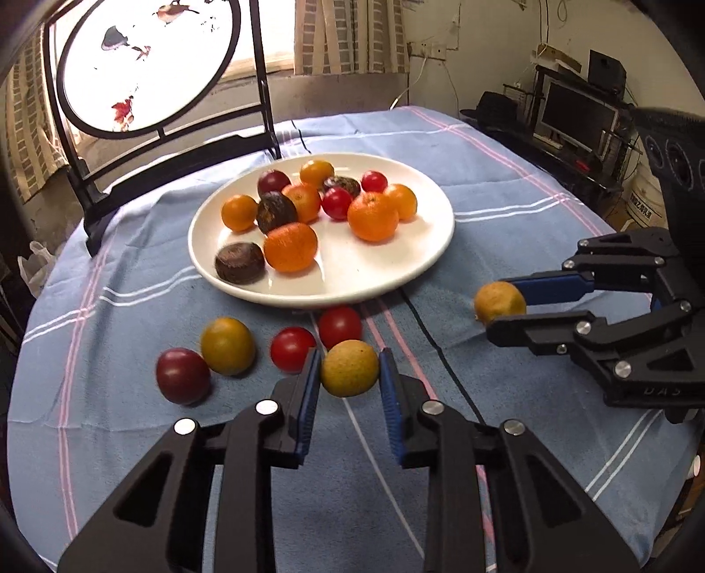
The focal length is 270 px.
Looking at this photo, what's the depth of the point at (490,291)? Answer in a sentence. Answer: In camera coordinates, the point at (490,291) has a depth of 12.4 centimetres.
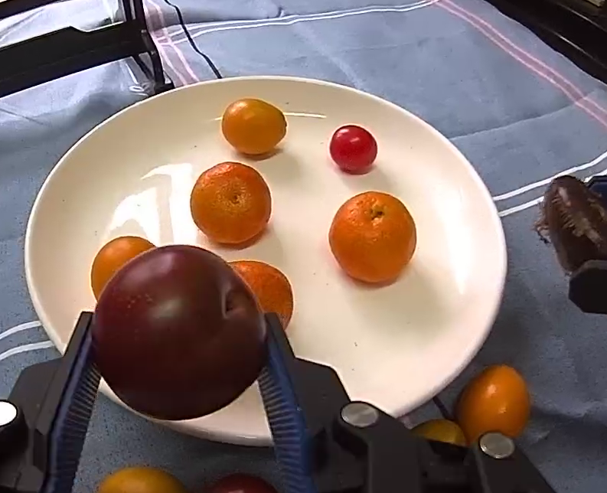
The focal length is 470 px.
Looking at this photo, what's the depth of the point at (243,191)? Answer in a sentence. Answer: In camera coordinates, the point at (243,191) has a depth of 24.1 centimetres.
